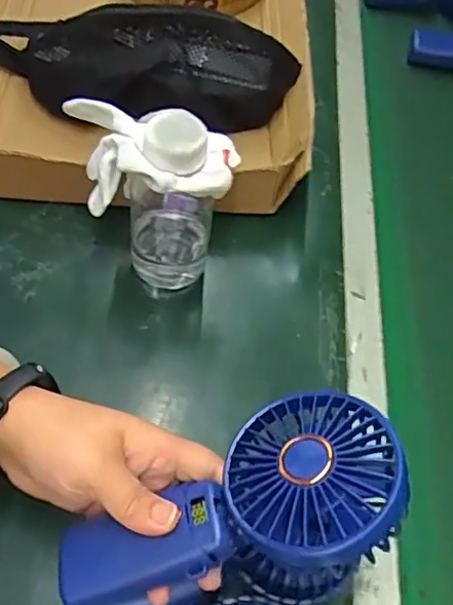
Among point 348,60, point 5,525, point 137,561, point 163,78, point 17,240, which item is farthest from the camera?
point 348,60

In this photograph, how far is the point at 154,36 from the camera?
542 mm

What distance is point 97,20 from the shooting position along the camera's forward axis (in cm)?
55.6

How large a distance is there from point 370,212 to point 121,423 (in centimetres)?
37.4

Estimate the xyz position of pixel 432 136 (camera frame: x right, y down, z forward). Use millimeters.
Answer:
(231, -188, 684)

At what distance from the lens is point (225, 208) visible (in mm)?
541

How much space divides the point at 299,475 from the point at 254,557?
95mm

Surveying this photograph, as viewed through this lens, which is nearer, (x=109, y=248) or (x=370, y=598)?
(x=370, y=598)

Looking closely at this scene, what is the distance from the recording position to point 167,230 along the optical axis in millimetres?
485

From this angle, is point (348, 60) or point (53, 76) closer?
point (53, 76)

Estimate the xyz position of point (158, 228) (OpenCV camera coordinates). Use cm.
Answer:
(-5.5, -6.0, 47.9)

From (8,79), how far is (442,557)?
0.585 m

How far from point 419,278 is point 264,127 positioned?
21.5cm

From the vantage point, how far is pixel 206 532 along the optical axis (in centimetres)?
29.8

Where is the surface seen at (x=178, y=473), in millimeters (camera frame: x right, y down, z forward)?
(-26, 92, 323)

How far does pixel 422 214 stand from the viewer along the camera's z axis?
62.1 cm

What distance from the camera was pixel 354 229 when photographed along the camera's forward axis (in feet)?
1.881

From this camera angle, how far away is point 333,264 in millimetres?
527

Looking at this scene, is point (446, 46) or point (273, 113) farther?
point (446, 46)

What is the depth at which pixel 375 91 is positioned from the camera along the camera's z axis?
71.0 centimetres

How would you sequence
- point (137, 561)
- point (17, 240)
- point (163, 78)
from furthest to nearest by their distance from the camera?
point (163, 78), point (17, 240), point (137, 561)

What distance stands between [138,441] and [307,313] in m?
0.231

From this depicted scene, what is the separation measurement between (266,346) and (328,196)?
17.1 cm
